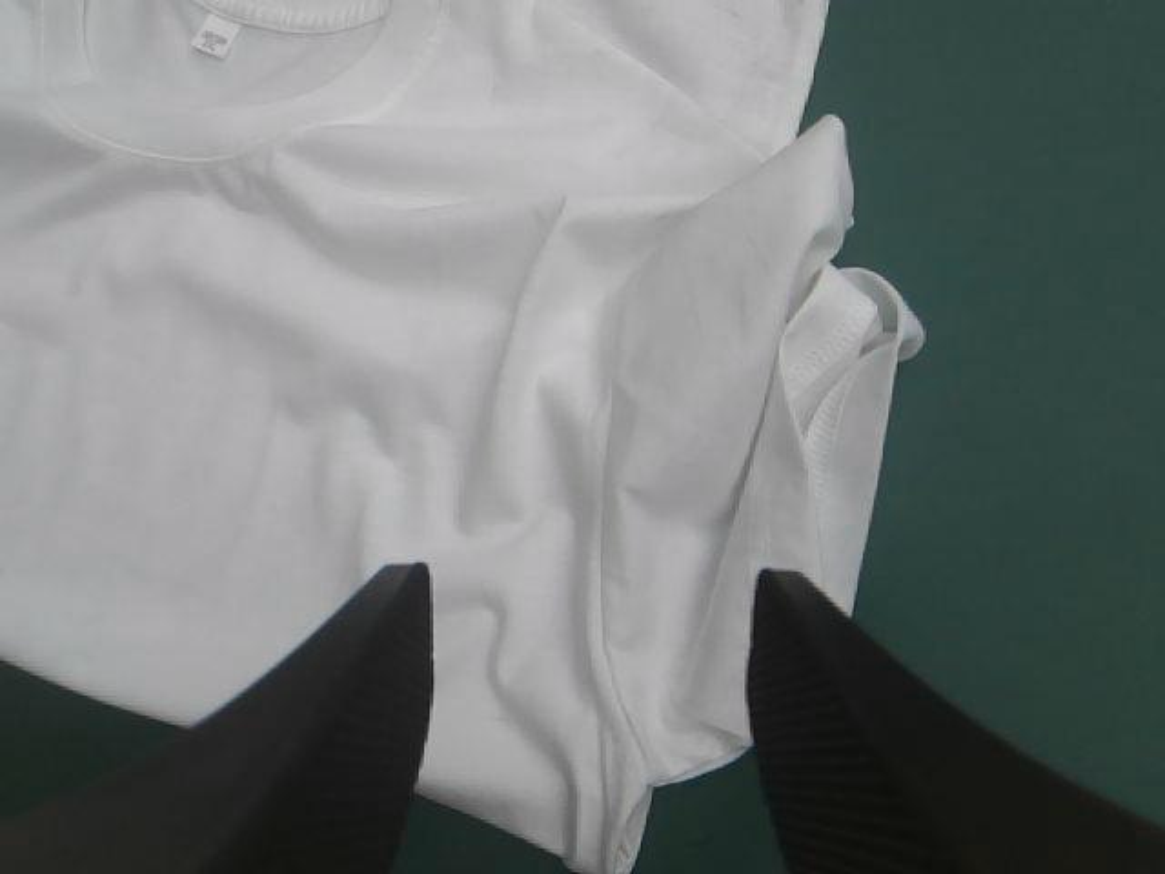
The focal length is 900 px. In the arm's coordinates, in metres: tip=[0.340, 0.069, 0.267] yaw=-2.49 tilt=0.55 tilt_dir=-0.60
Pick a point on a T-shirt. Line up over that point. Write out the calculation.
T-shirt: pixel (463, 286)
Going straight down, the gripper lands at: (685, 576)
Offset right in the picture: about -0.083 m
Offset up in the picture: about 0.104 m
Picture right, in the arm's axes = (cos(yaw), sin(yaw)) = (cos(-2.49), sin(-2.49)) = (-0.795, -0.606)
Picture up, in the arm's axes = (-sin(yaw), cos(yaw)) = (0.606, -0.795)
Move = offset right * picture right + offset up * picture up = -0.083 * (-0.795, -0.606) + 0.104 * (0.606, -0.795) = (0.129, -0.032) m
Target = tip + move = (0.340, 0.069) + (0.129, -0.032) = (0.469, 0.037) m
Length of the move = sqrt(0.129^2 + (-0.032)^2) = 0.133 m
Lined up before moving (within 0.02 m)? 0.133 >= 0.02, so no
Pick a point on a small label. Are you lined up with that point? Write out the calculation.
Small label: pixel (215, 35)
Going straight down, the gripper lands at: (685, 576)
Offset right in the picture: about -0.190 m
Offset up in the picture: about 0.211 m
Picture right, in the arm's axes = (cos(yaw), sin(yaw)) = (cos(-2.49), sin(-2.49)) = (-0.795, -0.606)
Picture up, in the arm's axes = (-sin(yaw), cos(yaw)) = (0.606, -0.795)
Move = offset right * picture right + offset up * picture up = -0.190 * (-0.795, -0.606) + 0.211 * (0.606, -0.795) = (0.279, -0.053) m
Target = tip + move = (0.340, 0.069) + (0.279, -0.053) = (0.619, 0.016) m
Length of the move = sqrt(0.279^2 + (-0.053)^2) = 0.284 m
Lined up (within 0.02 m)? 0.284 >= 0.02, so no
